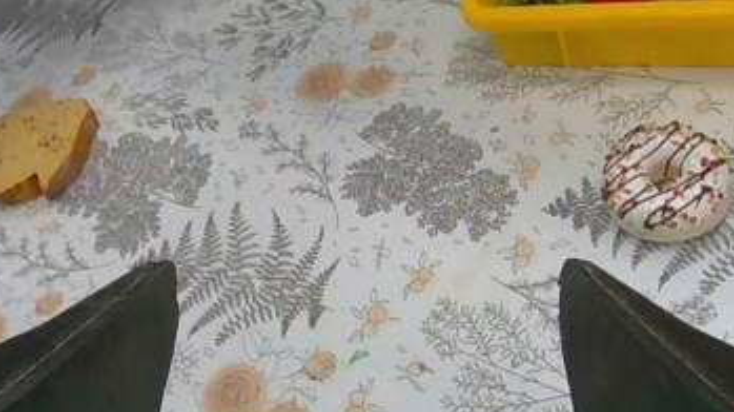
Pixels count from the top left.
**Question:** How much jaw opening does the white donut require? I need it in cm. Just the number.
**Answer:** 6.4

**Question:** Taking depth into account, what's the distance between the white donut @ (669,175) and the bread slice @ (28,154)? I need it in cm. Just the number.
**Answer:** 46.9

